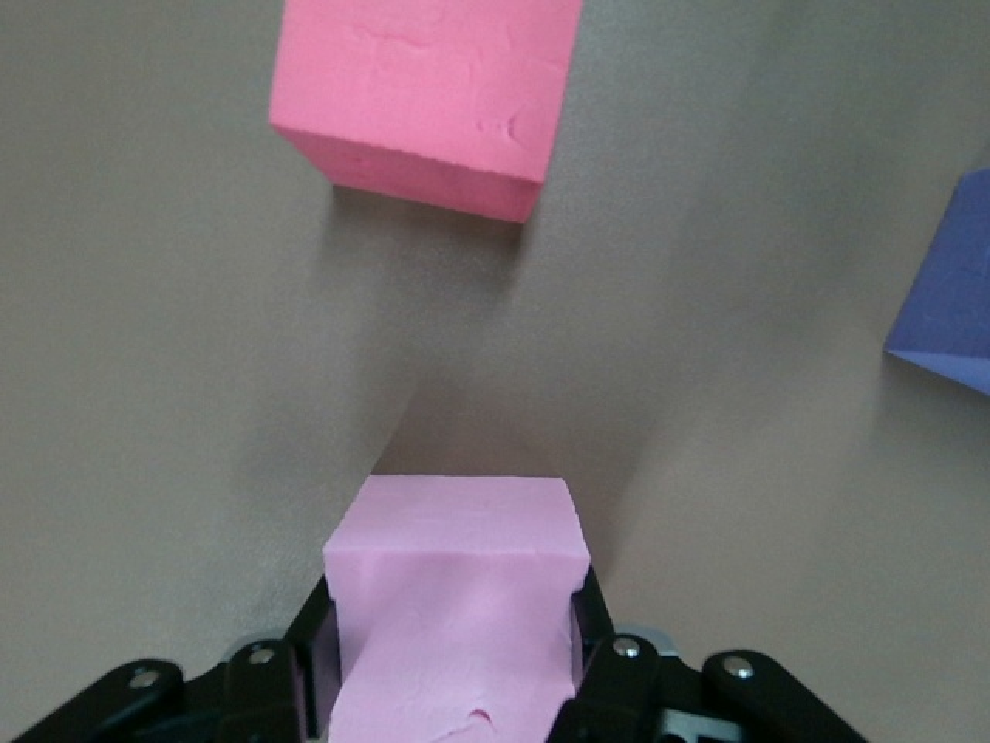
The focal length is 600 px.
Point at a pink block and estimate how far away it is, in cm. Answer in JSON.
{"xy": [427, 101], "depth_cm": 12.3}
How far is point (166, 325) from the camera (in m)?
0.183
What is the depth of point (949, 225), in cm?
18.6
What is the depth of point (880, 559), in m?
0.199
